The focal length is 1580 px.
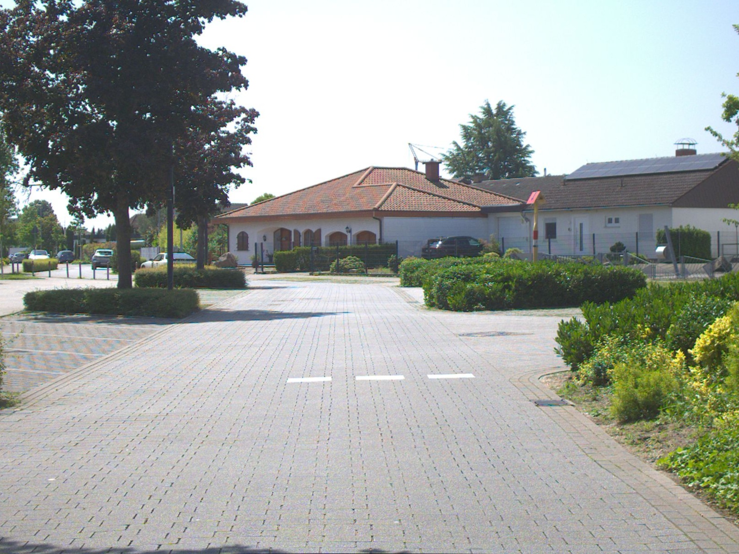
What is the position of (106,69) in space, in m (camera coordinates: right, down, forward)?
(-5.68, -4.43, 34.00)

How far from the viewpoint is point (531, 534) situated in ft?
27.3

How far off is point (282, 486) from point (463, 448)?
2246 mm

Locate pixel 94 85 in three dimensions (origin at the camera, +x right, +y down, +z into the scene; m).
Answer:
(-5.87, -4.07, 33.71)

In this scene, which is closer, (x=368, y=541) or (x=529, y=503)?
(x=368, y=541)

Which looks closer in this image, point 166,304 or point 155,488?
point 155,488

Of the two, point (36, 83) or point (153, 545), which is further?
point (36, 83)

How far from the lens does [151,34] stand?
36507 millimetres

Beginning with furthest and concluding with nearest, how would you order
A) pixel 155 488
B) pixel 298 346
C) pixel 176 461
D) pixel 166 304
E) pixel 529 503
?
pixel 166 304, pixel 298 346, pixel 176 461, pixel 155 488, pixel 529 503

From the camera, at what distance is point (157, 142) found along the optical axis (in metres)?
33.5

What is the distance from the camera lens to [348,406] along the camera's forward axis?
14.4m

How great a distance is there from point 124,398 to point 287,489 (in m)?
6.20

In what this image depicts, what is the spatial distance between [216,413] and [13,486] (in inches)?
161

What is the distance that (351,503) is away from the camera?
9175mm

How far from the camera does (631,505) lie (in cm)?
906

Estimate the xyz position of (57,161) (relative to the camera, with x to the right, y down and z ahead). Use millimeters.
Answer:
(-7453, -2742, 37663)

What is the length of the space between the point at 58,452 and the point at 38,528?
320 cm

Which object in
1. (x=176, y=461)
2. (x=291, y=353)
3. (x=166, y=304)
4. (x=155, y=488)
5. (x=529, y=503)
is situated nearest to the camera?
(x=529, y=503)

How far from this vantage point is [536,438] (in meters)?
12.2

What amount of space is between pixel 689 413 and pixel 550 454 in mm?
1461

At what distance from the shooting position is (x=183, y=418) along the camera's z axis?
13828 millimetres

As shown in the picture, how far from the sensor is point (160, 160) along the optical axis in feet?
110

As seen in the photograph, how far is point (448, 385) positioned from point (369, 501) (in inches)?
275
